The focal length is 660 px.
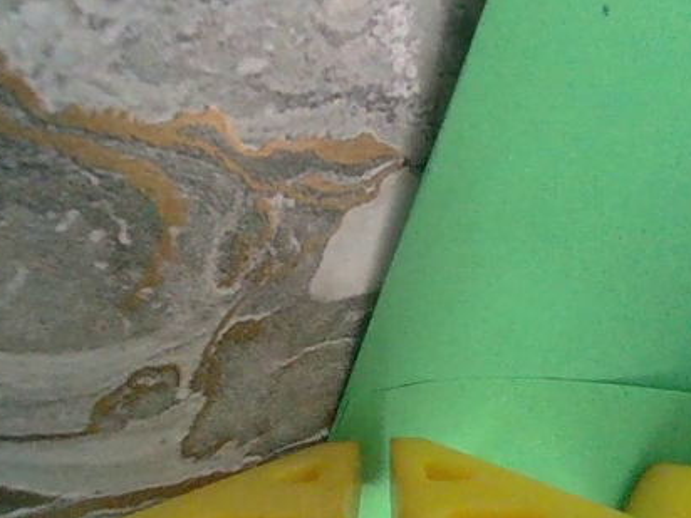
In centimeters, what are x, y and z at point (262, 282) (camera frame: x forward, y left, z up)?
(7.3, 0.9, -0.3)

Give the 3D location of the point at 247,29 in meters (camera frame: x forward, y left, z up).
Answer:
(0.061, 0.009, 0.021)

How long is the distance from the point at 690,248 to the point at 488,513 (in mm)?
68

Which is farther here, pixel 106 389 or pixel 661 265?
pixel 661 265

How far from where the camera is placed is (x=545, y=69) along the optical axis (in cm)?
8.3

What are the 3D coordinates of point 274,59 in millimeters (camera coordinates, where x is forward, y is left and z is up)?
(63, 7, 19)

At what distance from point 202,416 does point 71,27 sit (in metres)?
0.044

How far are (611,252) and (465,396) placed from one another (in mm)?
33

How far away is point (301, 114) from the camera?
6.7cm

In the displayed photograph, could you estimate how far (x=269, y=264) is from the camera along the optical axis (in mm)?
73

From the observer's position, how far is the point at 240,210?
68 millimetres

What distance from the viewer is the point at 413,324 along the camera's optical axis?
8.9 cm

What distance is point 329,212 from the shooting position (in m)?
0.074

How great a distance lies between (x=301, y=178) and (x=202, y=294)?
0.053 feet

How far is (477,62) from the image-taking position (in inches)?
3.03

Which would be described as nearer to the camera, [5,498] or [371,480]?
[5,498]

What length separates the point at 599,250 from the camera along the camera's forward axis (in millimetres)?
104

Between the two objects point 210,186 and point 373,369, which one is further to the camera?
point 373,369

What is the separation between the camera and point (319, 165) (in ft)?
0.233

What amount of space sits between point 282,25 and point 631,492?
0.103 metres

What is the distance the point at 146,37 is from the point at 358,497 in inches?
2.47

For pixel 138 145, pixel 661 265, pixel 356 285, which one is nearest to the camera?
pixel 138 145

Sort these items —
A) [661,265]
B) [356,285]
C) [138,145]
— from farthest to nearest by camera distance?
[661,265] → [356,285] → [138,145]
